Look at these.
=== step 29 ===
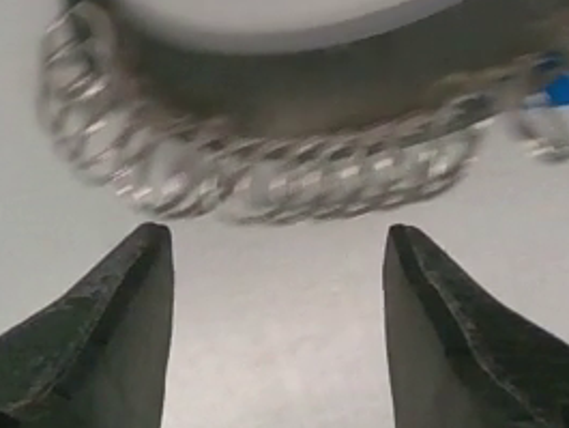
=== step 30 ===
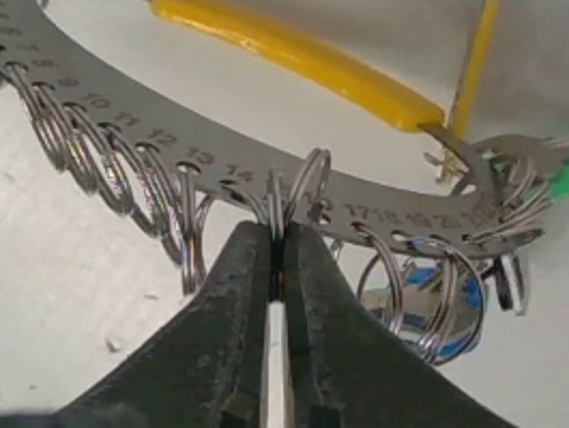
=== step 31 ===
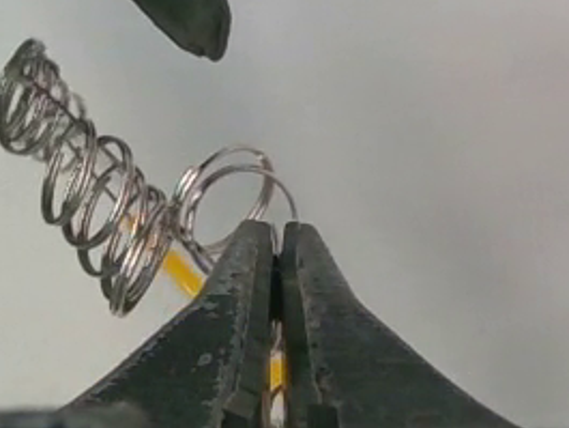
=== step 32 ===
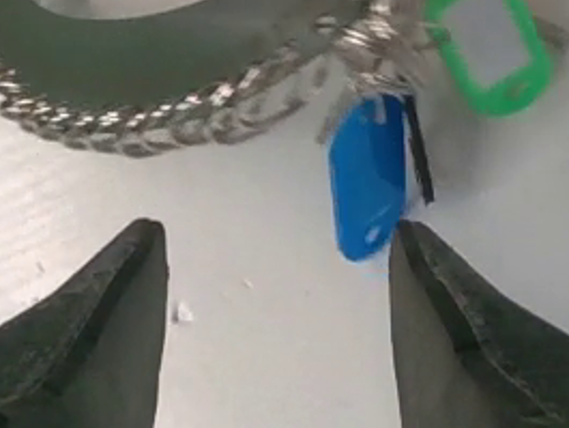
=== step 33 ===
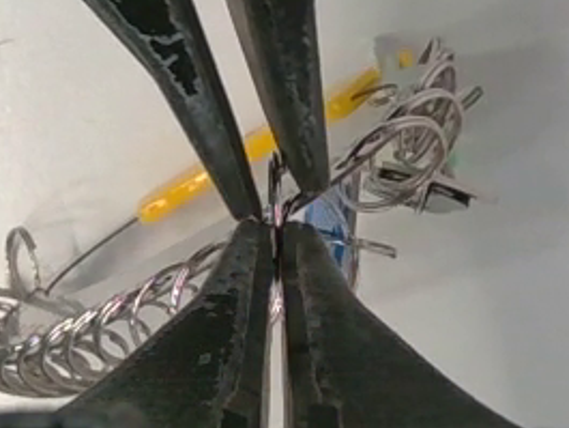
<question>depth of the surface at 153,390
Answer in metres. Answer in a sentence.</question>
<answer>The image puts the surface at 153,390 at a depth of 0.085 m.</answer>
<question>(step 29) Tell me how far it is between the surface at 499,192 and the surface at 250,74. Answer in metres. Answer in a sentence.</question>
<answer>The surface at 499,192 and the surface at 250,74 are 0.064 m apart.</answer>
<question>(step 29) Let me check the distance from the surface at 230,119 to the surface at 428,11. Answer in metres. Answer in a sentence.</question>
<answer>As the crow flies, the surface at 230,119 to the surface at 428,11 is 0.051 m.</answer>
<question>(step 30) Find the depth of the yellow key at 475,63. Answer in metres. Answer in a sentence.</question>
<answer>The distance from the camera to the yellow key at 475,63 is 0.237 m.</answer>
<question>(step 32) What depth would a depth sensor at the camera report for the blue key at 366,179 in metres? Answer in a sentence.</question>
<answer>Relative to the camera, the blue key at 366,179 sits at a depth of 0.212 m.</answer>
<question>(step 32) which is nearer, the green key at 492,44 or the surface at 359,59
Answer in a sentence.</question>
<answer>The nearer to the camera, of the green key at 492,44 and the surface at 359,59, is the surface at 359,59.</answer>
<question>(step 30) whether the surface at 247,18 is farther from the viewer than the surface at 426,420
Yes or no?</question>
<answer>Yes.</answer>
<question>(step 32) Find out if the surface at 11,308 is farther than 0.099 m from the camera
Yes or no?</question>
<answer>Yes.</answer>
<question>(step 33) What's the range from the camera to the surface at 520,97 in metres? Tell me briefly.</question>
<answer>The surface at 520,97 is at a depth of 0.266 m.</answer>
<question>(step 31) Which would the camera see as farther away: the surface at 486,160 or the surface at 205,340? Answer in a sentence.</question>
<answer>Between the surface at 486,160 and the surface at 205,340, the object deeper in the scene is the surface at 486,160.</answer>
